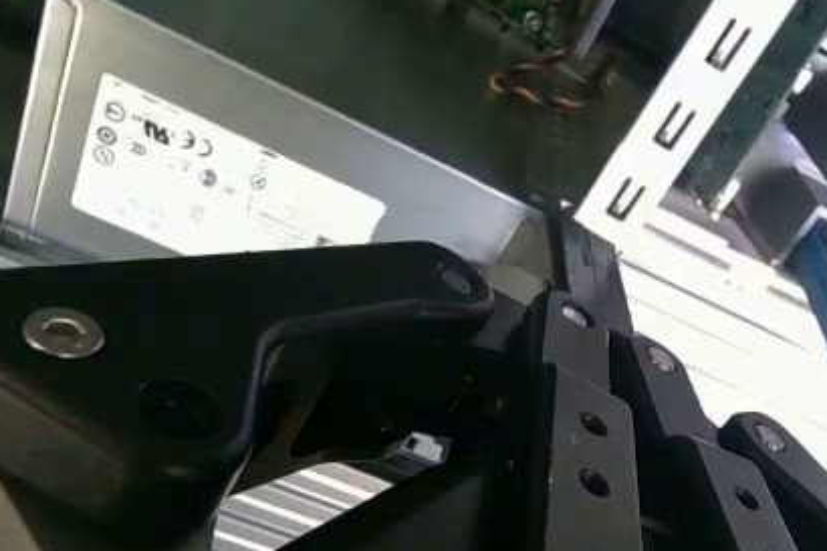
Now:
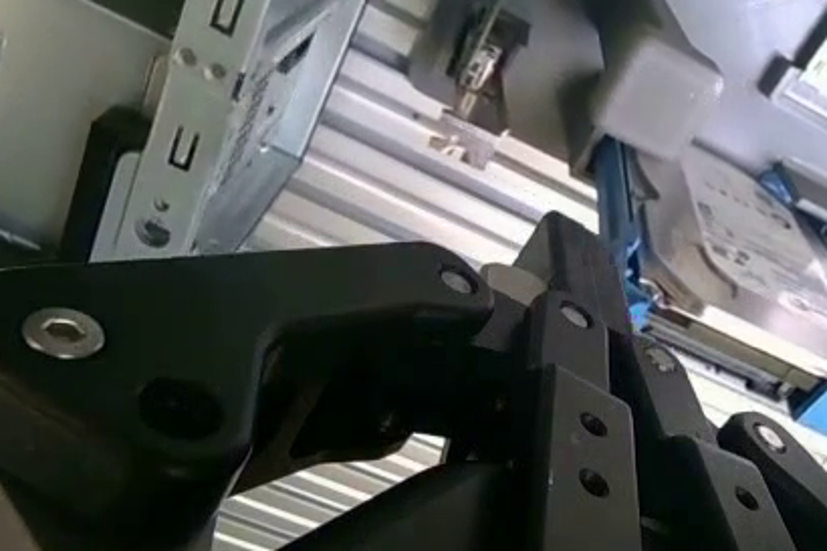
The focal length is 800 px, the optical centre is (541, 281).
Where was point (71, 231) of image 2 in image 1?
hidden
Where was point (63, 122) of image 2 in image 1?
hidden
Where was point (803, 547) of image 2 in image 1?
on the gripper
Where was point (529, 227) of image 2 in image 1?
[701, 305]
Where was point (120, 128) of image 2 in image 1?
hidden
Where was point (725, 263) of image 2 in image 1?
out of view
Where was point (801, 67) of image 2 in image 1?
out of view
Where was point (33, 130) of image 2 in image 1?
hidden
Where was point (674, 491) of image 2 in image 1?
on the gripper
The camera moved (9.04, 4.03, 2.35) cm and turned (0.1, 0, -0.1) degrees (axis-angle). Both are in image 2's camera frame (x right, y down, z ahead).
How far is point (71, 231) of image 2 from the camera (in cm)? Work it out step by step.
In image 1: hidden, so can't triangulate
Estimated depth ≈ 20.9 cm
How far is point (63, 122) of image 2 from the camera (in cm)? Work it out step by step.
In image 1: hidden, so can't triangulate
Estimated depth ≈ 20.7 cm
